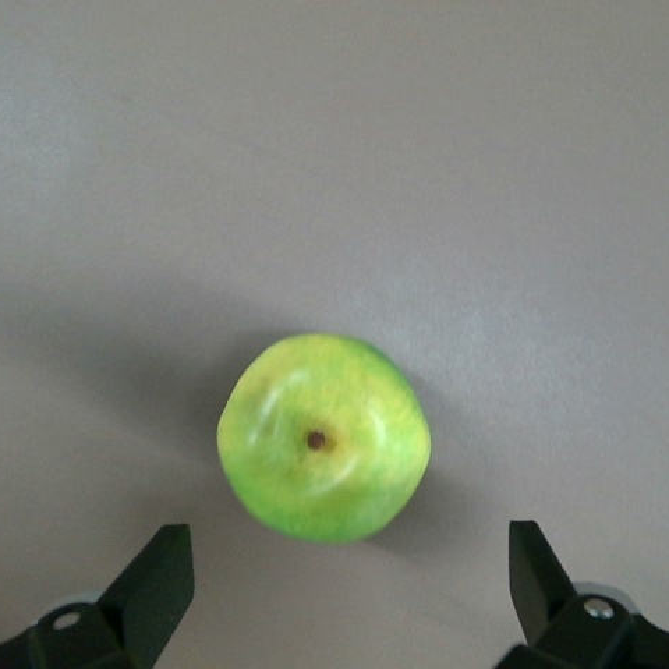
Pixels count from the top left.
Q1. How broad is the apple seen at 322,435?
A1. Around 0.072 meters.

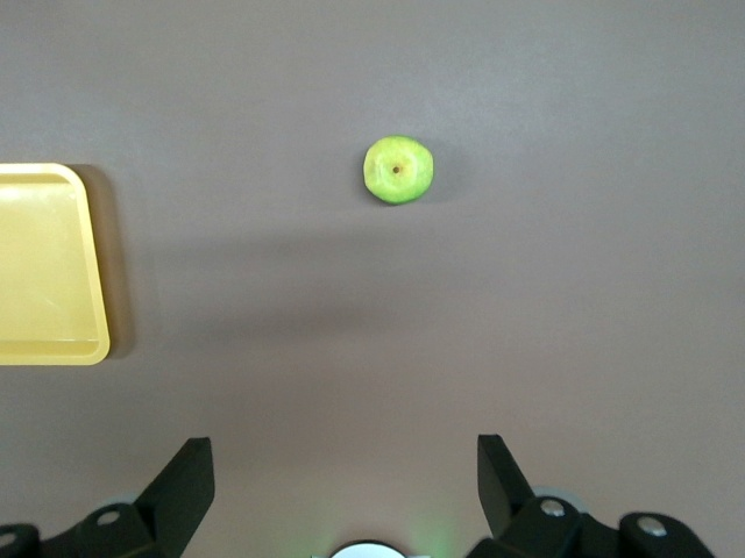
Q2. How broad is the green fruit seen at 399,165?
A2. Around 0.075 meters.

